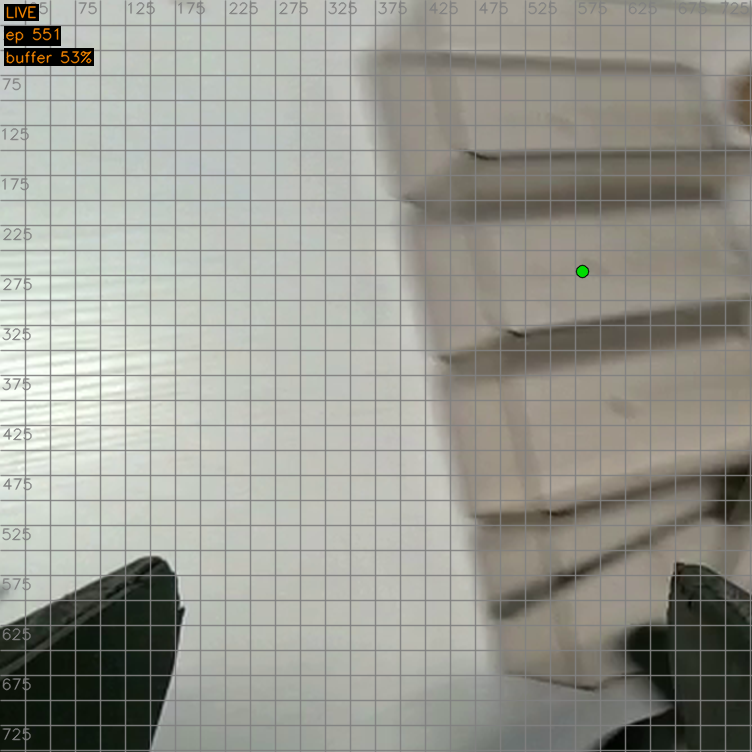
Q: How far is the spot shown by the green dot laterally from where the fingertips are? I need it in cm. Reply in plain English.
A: Looks like 7.3 cm right.
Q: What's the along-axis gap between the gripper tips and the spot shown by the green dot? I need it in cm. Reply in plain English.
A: Close to 30.9 cm.
